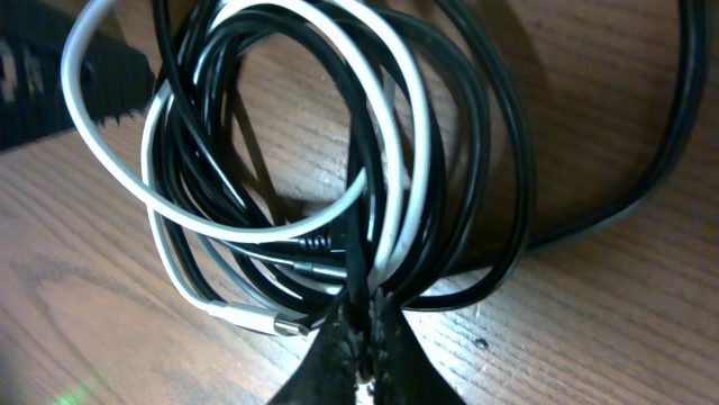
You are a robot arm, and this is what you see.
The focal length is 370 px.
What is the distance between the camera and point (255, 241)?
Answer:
110 mm
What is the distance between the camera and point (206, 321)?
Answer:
150 mm
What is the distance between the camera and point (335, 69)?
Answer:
100 mm
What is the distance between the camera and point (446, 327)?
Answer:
112 mm
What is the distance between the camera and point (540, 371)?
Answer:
105 mm
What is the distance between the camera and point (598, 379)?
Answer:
100 mm
